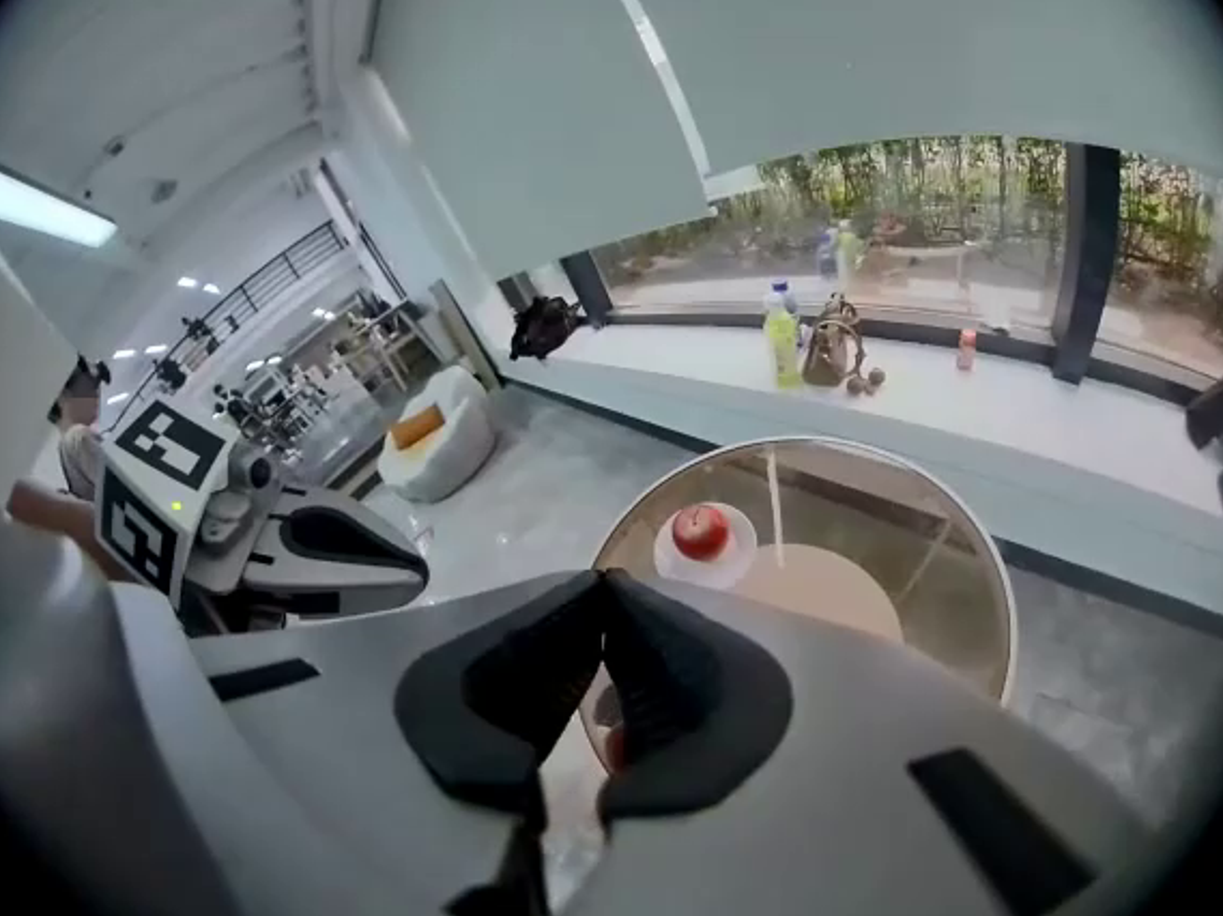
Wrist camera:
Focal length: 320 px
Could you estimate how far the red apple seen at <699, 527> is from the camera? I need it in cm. 44.4
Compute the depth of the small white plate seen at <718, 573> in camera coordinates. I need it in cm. 44.1
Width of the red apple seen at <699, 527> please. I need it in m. 0.079
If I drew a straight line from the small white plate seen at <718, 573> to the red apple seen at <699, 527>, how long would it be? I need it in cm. 8.1
